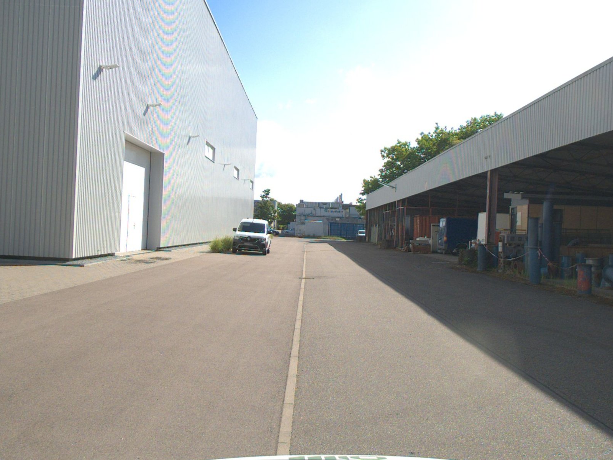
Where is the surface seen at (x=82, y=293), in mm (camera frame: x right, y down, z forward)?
(-4237, 1153, 11705)

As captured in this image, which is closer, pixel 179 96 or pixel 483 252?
pixel 483 252

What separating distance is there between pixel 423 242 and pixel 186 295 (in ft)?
101

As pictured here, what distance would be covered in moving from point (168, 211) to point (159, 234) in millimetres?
1628

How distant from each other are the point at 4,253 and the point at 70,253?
195 centimetres

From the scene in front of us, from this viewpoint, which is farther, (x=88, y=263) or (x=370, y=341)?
(x=88, y=263)

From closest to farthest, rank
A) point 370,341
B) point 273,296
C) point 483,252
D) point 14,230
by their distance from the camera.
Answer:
point 370,341 → point 273,296 → point 14,230 → point 483,252

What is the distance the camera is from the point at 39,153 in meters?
18.3

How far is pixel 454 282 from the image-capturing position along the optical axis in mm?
18226

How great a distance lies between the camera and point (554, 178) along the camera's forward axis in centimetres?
3878

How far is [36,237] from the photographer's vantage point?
60.0 feet

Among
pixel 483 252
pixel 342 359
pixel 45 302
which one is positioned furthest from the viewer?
pixel 483 252

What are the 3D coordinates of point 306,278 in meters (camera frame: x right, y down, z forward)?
(-0.01, 1.50, 20.29)

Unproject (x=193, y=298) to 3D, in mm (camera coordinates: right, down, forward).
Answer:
(-2265, 1317, 12413)

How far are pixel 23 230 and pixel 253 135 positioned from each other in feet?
185

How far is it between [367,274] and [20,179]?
11.3 metres

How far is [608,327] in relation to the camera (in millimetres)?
10136

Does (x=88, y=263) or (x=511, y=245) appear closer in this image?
(x=88, y=263)

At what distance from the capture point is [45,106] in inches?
718

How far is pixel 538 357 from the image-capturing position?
7.61 metres

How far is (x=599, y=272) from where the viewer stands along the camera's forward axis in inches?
683

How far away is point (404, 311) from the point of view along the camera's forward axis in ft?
37.9

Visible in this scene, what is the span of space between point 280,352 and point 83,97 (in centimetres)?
1369
